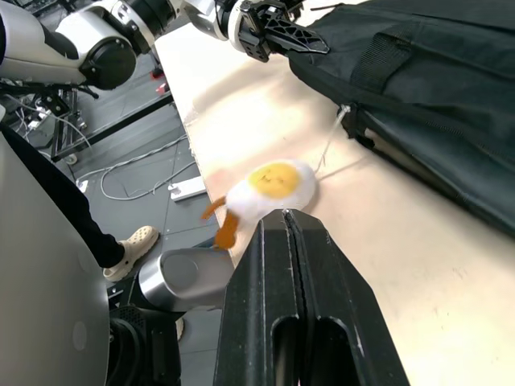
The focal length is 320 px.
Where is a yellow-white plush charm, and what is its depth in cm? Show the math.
Location: (283, 184)
Edges: (226, 217), (312, 170)
Size in the image = √((312 - 226)² + (217 - 170)²) = 98 px
Actual size ≈ 9.1 cm
Distance = focal length · actual size / size in the image = 320 · 9.1 / 98 = 29.7 cm
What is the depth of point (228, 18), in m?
0.358
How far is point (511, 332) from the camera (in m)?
0.192
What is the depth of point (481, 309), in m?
0.204
